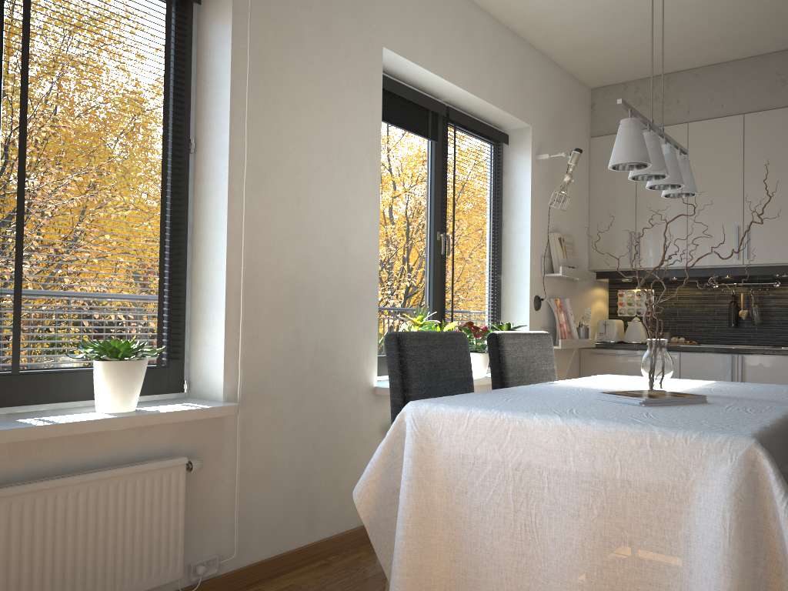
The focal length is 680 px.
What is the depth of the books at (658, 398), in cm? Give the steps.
Edge pixels: (596, 398), (706, 398)
Real size ≈ 33.9 cm
Apparent size = 706 − 596 = 110 px
Distance from the camera = focal length × real size ÷ apparent size = 680 × 33.9 ÷ 110 = 209.6 cm
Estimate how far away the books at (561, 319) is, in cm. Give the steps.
Edge pixels: (552, 298), (561, 346)
Real size ≈ 33.8 cm
Apparent size = √((561 − 552)² + (346 − 298)²) = 49 px
Distance from the camera = focal length × real size ÷ apparent size = 680 × 33.8 ÷ 49 = 469.1 cm
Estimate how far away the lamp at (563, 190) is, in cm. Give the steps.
Edge pixels: (563, 152), (563, 210)
Real size ≈ 37.3 cm
Apparent size = 210 − 152 = 58 px
Distance from the camera = focal length × real size ÷ apparent size = 680 × 37.3 ÷ 58 = 437.3 cm
